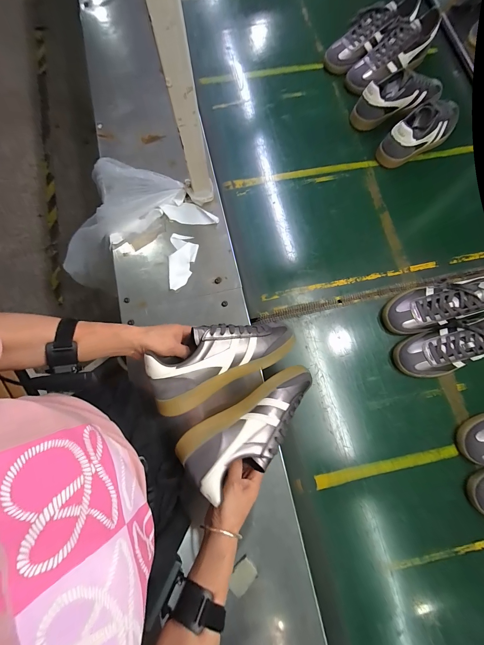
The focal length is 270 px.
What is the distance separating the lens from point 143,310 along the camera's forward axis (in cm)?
57.9

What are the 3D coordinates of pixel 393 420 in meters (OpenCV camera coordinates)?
(0.322, 0.207, 0.565)

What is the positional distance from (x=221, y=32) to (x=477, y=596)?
161.8cm

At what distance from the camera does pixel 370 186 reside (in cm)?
68.8

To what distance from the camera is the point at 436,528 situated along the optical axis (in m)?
0.525

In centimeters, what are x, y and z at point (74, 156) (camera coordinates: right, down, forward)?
(-95.3, -94.8, 149.9)

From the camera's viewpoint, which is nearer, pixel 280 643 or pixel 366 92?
pixel 280 643

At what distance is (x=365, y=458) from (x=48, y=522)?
541mm

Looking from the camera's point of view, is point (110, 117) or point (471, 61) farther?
point (471, 61)

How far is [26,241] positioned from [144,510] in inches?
64.67

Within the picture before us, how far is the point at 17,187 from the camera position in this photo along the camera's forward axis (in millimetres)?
1465

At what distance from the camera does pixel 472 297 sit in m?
0.523

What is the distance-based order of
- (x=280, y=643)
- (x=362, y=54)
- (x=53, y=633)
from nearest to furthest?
(x=53, y=633) → (x=280, y=643) → (x=362, y=54)

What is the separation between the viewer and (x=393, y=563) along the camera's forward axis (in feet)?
1.682

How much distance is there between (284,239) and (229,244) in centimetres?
14.0

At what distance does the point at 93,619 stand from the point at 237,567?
372 millimetres

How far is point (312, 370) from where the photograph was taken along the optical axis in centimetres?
58.1

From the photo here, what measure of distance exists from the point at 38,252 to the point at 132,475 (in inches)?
60.19

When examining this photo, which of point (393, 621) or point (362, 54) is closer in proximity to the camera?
point (393, 621)

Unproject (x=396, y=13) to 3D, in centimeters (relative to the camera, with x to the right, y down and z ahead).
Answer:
(41.8, -83.6, 69.4)

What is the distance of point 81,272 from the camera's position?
0.765m

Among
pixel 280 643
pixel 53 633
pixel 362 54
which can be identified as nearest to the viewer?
pixel 53 633

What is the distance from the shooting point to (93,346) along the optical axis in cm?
38.6
